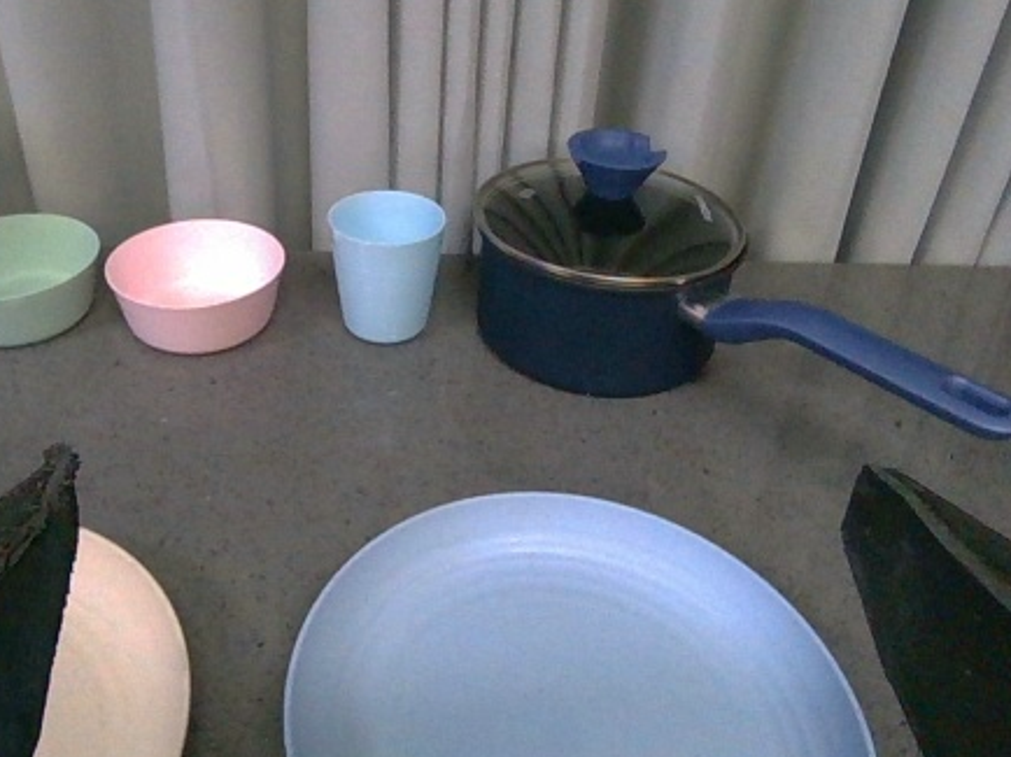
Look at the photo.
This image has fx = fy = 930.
Q1. how far is the long handle at (949, 394) from the cream plate at (110, 744) in real life
A1. about 39.5 centimeters

Q2. Distance between the light blue plate at (529, 662) and the pink bowl at (194, 283) please
A2. about 36.8 centimeters

Q3. I'd like to know the width of the pink bowl at (194, 283).
A3. about 10.9 centimeters

